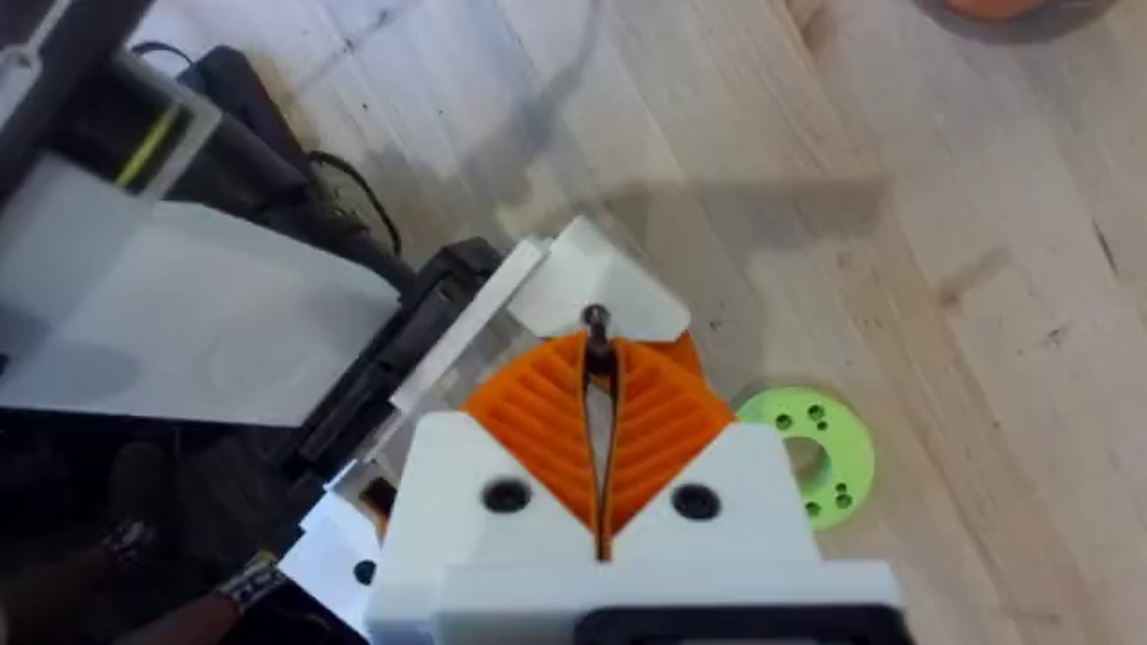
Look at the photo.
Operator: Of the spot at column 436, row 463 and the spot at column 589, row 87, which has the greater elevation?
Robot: The spot at column 436, row 463
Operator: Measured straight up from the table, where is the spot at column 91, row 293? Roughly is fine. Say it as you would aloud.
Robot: Twenty-seven centimetres
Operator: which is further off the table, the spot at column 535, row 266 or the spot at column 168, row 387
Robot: The spot at column 168, row 387
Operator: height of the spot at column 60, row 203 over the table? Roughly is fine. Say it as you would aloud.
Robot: Twenty-eight centimetres
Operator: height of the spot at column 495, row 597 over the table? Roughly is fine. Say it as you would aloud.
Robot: Thirty-three centimetres
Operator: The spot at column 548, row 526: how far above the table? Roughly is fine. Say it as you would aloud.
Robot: Thirty-one centimetres
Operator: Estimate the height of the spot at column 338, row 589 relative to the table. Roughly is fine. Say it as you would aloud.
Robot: Eighteen centimetres
